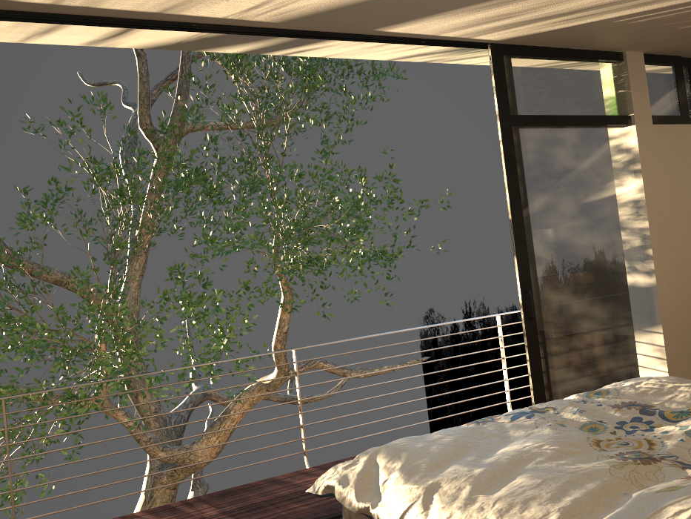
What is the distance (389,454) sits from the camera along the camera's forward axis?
2.28m

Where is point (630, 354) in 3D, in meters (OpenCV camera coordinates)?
(1.82, 0.61, 4.09)

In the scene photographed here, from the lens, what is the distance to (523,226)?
12.5 feet

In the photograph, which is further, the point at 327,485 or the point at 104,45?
the point at 104,45

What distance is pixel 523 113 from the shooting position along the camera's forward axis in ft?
12.7

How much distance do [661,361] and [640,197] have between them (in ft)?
3.57

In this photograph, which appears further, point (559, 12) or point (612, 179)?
point (612, 179)

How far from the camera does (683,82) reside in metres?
4.45

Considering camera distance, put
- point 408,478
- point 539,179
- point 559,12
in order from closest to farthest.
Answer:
1. point 408,478
2. point 559,12
3. point 539,179

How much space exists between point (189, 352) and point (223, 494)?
3832 millimetres

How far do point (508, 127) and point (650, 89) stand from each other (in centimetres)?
128

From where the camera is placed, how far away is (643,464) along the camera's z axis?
179 centimetres

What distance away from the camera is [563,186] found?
13.0 feet

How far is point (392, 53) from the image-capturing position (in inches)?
163

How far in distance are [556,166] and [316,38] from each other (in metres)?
1.65

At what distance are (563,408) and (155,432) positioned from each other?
33.4ft

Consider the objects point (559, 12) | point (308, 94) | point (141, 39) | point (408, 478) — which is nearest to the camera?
point (408, 478)

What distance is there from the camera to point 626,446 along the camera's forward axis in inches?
80.6

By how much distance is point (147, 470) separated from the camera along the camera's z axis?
11446 millimetres

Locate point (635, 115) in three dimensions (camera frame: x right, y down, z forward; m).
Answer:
(1.93, -0.96, 4.20)

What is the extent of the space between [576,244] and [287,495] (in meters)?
2.28

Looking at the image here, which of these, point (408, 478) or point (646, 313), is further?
point (646, 313)

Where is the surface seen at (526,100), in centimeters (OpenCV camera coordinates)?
(110, -97, 389)
